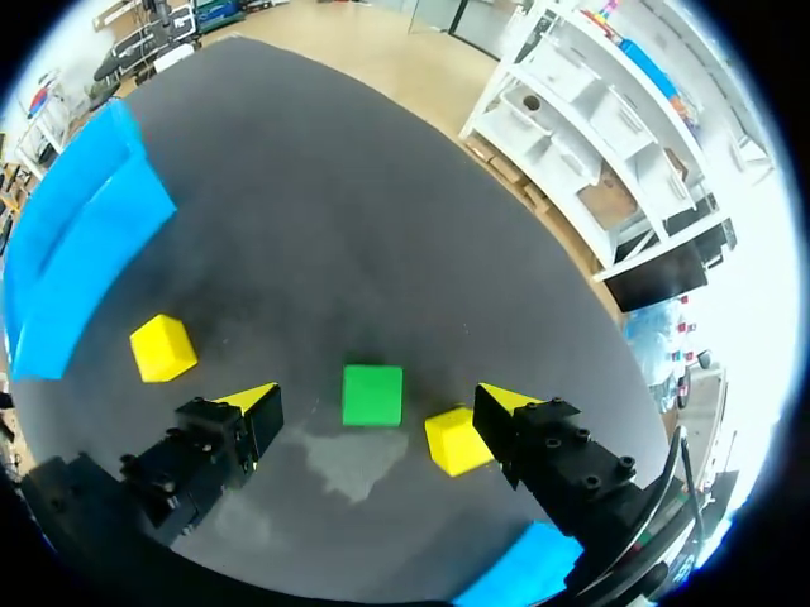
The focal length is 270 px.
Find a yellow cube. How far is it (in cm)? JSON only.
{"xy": [460, 440], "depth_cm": 12.4}
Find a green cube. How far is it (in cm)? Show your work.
Position in the image: (371, 395)
Edges: (342, 395), (403, 395)
Apparent span = 403 - 342 = 61 px
Physical span ≈ 3.0 cm
Distance from the camera = focal length · physical span / apparent span = 270 · 3.0 / 61 = 13.3 cm
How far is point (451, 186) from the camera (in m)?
0.202
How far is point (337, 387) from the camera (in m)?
0.149
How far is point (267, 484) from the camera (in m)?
0.123
